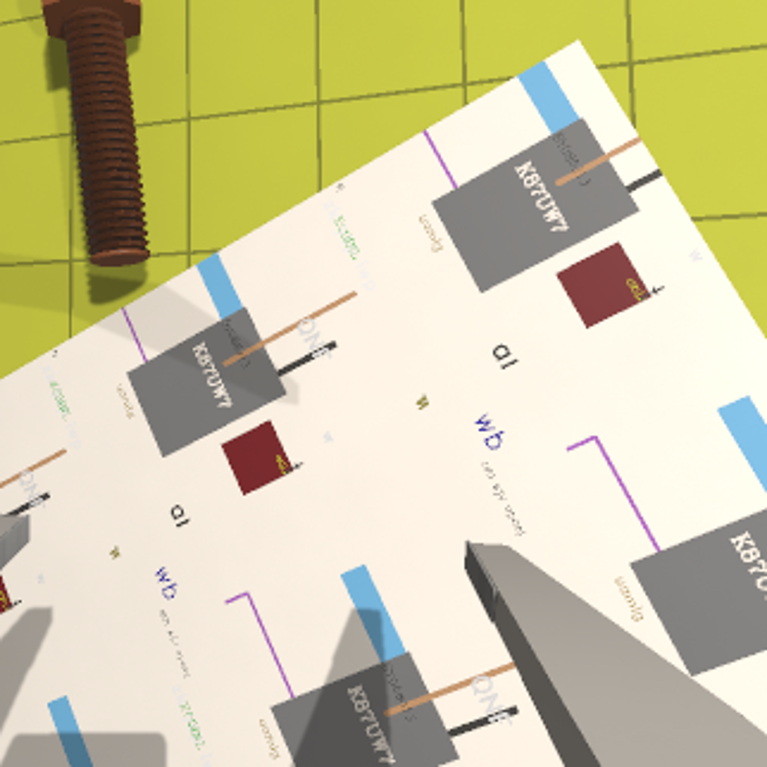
The along-axis distance from the fingertips to the bolt works out to ninety millimetres.
The along-axis distance from the fingertips to the sheet of paper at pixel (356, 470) works out to seventy-four millimetres.
The along-axis distance from the fingertips to the spot at pixel (410, 258) works out to seventy-nine millimetres.
The along-axis distance from the fingertips to the spot at pixel (267, 651) works out to seventy-three millimetres.
